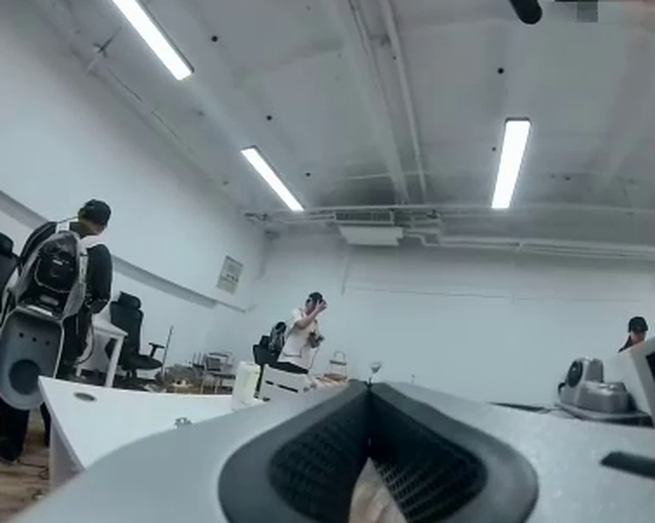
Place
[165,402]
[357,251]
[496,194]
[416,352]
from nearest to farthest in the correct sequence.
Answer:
[165,402]
[496,194]
[416,352]
[357,251]

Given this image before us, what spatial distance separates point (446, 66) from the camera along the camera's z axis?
1853 mm

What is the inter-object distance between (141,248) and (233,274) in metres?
1.597

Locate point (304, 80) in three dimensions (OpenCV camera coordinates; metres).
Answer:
(-0.273, -1.763, 2.269)

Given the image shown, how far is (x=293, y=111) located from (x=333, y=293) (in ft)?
8.650

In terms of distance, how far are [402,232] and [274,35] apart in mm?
2693

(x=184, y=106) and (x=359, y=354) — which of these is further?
(x=359, y=354)

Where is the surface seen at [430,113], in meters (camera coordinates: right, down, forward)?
(1.037, -1.563, 2.362)

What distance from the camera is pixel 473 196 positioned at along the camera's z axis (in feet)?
11.044

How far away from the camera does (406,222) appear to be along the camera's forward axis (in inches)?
137.92

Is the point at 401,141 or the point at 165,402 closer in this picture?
the point at 165,402

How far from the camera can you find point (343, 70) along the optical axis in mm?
2090

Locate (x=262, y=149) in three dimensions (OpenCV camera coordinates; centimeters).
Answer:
(-87.4, -145.3, 327.5)

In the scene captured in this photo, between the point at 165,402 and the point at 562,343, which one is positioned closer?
the point at 165,402

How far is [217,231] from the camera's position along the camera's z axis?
393.7 cm

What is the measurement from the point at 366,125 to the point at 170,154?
250.5 centimetres

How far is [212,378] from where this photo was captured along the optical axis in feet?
11.949

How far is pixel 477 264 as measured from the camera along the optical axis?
340.2 centimetres

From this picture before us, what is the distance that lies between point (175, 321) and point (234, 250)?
1.450 m

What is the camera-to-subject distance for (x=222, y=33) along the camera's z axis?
1867 mm

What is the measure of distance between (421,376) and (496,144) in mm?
3076

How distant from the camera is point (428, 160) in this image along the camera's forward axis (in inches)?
116.97

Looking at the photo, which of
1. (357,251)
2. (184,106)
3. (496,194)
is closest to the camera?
(496,194)
